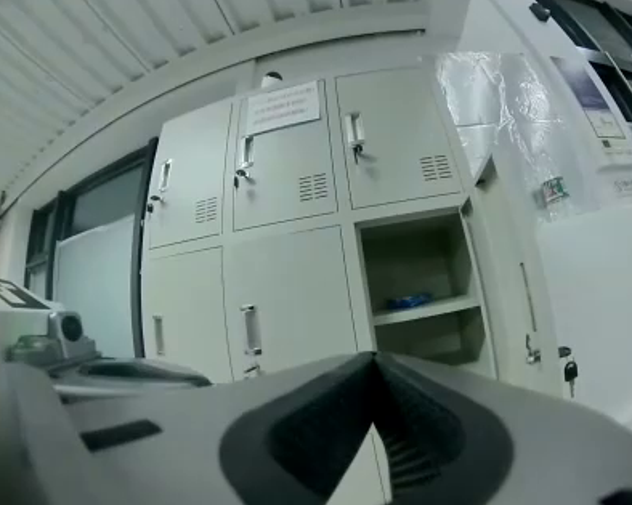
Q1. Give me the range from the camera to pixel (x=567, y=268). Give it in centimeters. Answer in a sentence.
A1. Pixel (x=567, y=268) sits 31.2 cm from the camera.

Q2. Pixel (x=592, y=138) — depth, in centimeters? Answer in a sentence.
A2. Seen from the camera, pixel (x=592, y=138) lies at a depth of 67.8 cm.

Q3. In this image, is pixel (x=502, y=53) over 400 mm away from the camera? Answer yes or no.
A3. yes

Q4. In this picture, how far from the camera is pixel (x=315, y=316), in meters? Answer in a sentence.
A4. Relative to the camera, pixel (x=315, y=316) sits at a depth of 0.506 m.

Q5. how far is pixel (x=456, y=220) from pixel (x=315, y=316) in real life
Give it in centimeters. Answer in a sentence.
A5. Measured point to point, pixel (x=315, y=316) and pixel (x=456, y=220) are 46.5 cm apart.

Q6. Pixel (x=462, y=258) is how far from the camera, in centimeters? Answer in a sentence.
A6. The z-distance from the camera to pixel (x=462, y=258) is 61.8 cm.

